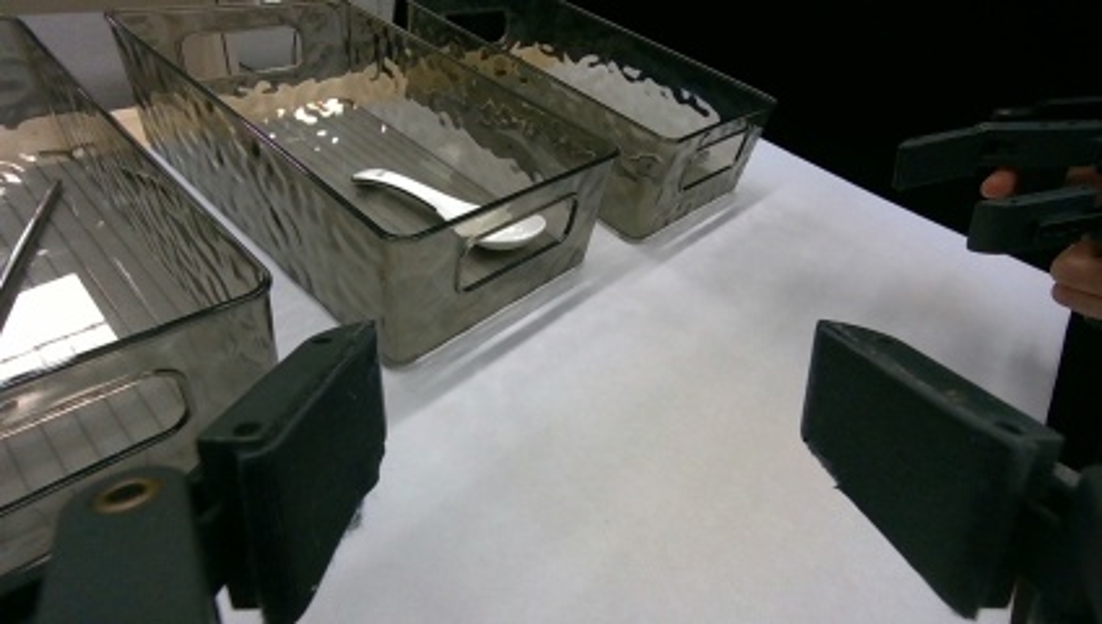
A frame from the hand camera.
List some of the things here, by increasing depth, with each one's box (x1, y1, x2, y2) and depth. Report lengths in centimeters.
transparent gray plastic bin: [0, 18, 276, 593]; 25.2 cm
dark metal utensil: [0, 179, 62, 333]; 26.3 cm
white spoon: [353, 169, 546, 250]; 32.2 cm
transparent gray plastic bin: [107, 3, 616, 367]; 40.8 cm
transparent gray plastic bin: [395, 0, 775, 242]; 47.8 cm

